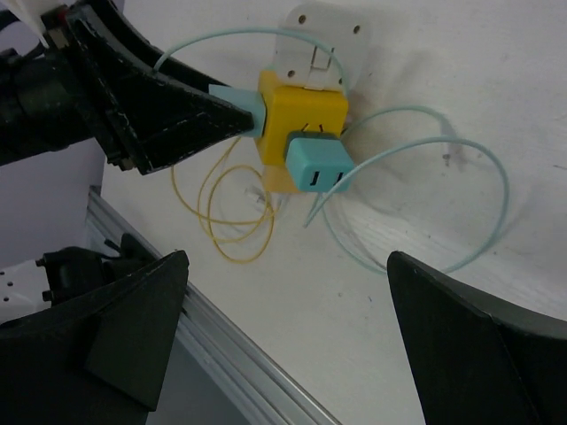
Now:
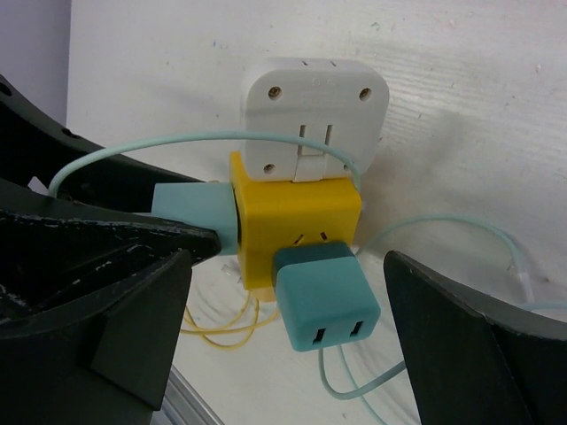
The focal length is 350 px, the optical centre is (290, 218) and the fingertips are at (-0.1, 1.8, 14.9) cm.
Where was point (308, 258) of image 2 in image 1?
[310, 137]
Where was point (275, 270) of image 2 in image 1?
[287, 145]
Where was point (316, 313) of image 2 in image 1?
[314, 162]
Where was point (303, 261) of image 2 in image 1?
[306, 137]
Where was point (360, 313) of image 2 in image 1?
[341, 168]
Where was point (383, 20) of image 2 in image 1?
out of view
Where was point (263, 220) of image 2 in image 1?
[284, 106]
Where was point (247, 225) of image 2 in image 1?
[272, 107]
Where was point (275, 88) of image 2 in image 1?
[303, 17]
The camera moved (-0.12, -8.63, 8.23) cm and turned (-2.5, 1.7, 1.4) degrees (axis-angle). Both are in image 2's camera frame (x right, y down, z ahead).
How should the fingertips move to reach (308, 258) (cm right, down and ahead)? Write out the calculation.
Same point in image 1: (310, 137)
Lens distortion: small
Corrected for the turn = (310, 137) rotated by (2.5, -1.7, -1.4) degrees = (298, 120)
Shift in y = 120 - 258 = -138 px
Pixels from centre = 120 - 218 = -98 px
Depth = (focal length × move down - pixels from centre × move ahead) / shift = (350 × (-8.63) - (-98) × 8.23) / (-138) = (-3020.5 - (-806.54)) / (-138) = -2213.96 / (-138) = 16.0 cm
Right of the camera = (x - centre x) × depth / focal length = (308 - 290) × 16.0 / 350 = 0.8 cm
Down from the camera = (y - centre y) × depth / focal length = (258 - 218) × 16.0 / 350 = 1.8 cm
From the fingertips = (right, down, depth) - fingertips = (0.8, 1.8, 16.0) - (-0.1, 1.8, 14.9) = (0.9, 0.0, 1.1) cm
Would closing now pinch that exact spot? maybe
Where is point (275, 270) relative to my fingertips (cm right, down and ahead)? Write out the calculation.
Same point in image 1: (287, 145)
Lens distortion: small
Corrected for the turn = (287, 145) rotated by (2.5, -1.7, -1.4) degrees = (275, 129)
Shift in y = 129 - 270 = -141 px
Pixels from centre = 129 - 218 = -89 px
Depth = (focal length × move down - pixels from centre × move ahead) / shift = (350 × (-8.63) - (-89) × 8.23) / (-141) = (-3020.5 - (-732.47)) / (-141) = -2288.03 / (-141) = 16.2 cm
Right of the camera = (x - centre x) × depth / focal length = (275 - 290) × 16.2 / 350 = -0.7 cm
Down from the camera = (y - centre y) × depth / focal length = (270 - 218) × 16.2 / 350 = 2.4 cm
From the fingertips = (right, down, depth) - fingertips = (-0.7, 2.4, 16.2) - (-0.1, 1.8, 14.9) = (-0.6, 0.6, 1.3) cm
Would closing now pinch that exact spot? maybe
